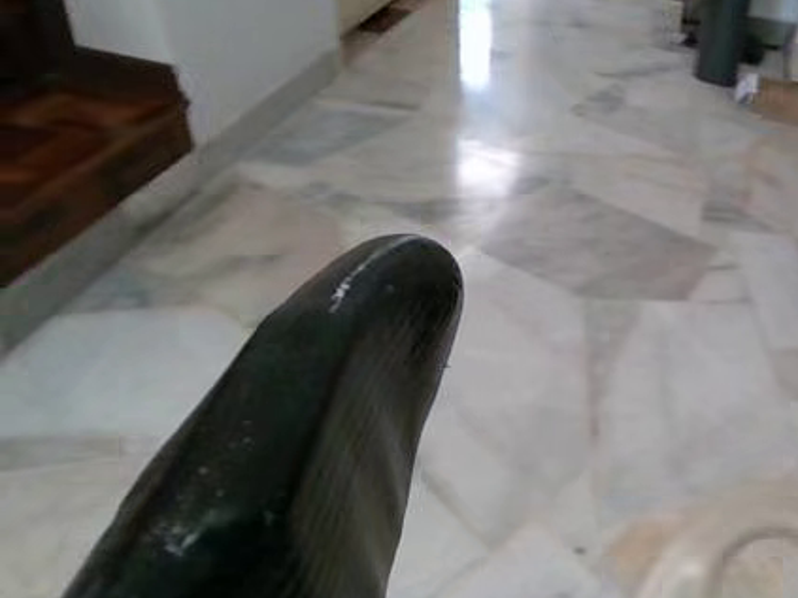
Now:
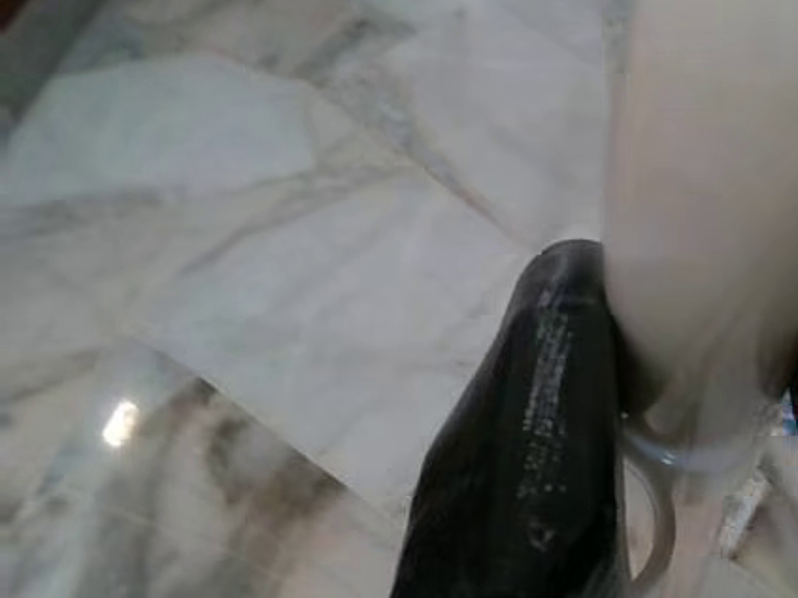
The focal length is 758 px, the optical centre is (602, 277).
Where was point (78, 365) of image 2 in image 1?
out of view
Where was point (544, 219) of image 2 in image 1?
[502, 513]
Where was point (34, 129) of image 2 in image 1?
[21, 363]
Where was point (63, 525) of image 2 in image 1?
out of view
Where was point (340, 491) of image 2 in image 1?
out of view
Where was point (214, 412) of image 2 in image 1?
out of view
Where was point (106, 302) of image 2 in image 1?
[31, 554]
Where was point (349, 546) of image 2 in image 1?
out of view
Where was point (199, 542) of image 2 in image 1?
out of view
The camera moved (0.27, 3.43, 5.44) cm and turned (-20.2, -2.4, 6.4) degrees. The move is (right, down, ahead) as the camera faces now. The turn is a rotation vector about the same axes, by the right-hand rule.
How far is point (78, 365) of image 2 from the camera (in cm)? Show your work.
Same point in image 1: out of view, so can't triangulate
Depth by eye: about 90.3 cm
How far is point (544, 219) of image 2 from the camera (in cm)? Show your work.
Same point in image 1: (502, 513)
Lens distortion: small
Without the rotation = (502, 513) rotated by (20.2, 2.4, -6.4) degrees = (549, 246)
Shift in y = 246 - 219 = 27 px
Pixels from centre = 246 - 277 = -31 px
Depth = (focal length * move down - pixels from centre * move ahead) / shift = (758 * 3.43 - (-31) * 5.44) / 27 = (2599.94 - (-168.64)) / 27 = 2768.58 / 27 = 102.5 cm
